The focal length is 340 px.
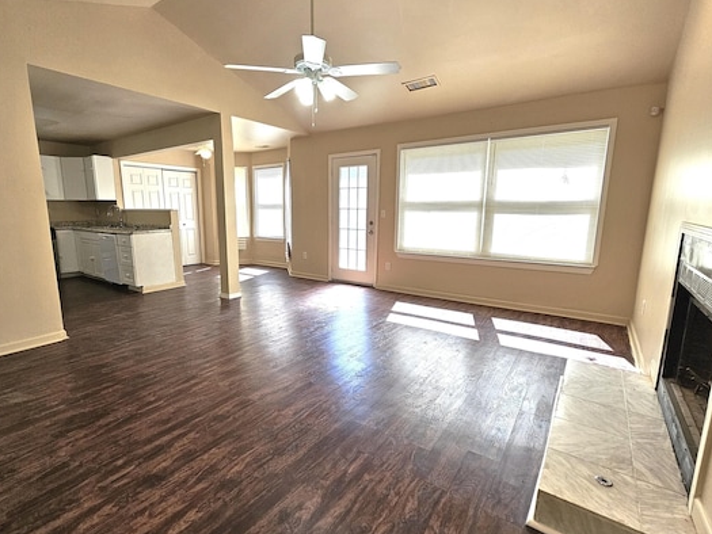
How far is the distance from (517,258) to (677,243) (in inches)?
84.9

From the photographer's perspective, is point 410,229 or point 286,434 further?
point 410,229

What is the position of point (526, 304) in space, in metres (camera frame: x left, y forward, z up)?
(-2.10, 4.47, -0.46)

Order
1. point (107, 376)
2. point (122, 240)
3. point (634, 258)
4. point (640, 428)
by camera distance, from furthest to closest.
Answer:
point (122, 240) > point (634, 258) > point (107, 376) > point (640, 428)

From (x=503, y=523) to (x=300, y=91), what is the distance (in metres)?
3.16

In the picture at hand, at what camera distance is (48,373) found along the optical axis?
8.15ft

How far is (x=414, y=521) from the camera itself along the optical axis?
57.1 inches

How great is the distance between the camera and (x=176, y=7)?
3.30 m

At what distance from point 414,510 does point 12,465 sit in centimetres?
196

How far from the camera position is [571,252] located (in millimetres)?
4176

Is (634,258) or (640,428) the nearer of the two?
(640,428)

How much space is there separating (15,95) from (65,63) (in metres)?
0.51

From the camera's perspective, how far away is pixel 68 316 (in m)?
3.80

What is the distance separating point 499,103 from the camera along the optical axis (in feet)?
14.0

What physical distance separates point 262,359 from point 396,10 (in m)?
3.33

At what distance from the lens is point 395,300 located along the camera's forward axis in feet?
16.1

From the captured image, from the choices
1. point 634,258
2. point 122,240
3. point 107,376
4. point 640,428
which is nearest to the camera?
point 640,428

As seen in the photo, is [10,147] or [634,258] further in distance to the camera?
[634,258]

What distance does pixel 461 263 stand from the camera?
484 cm

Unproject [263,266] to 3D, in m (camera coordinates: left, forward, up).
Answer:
(2.02, 7.27, 0.01)

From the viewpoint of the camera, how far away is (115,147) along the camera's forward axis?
5.78 m

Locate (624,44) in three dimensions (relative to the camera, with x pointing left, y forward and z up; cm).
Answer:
(-234, 320, 196)

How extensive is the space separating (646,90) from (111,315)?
6.27m
